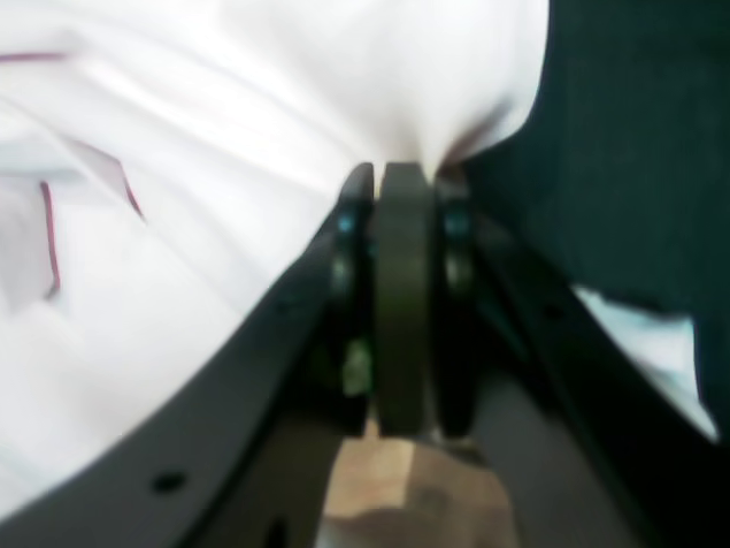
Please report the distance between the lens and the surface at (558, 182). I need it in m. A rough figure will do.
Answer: 0.15 m.
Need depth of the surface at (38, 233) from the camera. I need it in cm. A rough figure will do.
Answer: 18 cm.
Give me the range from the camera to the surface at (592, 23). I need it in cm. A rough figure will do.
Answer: 14 cm.
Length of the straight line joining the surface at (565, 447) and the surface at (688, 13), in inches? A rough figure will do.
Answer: 5 in.
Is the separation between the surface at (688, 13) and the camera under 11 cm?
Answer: No.
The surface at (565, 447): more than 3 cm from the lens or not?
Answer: Yes.
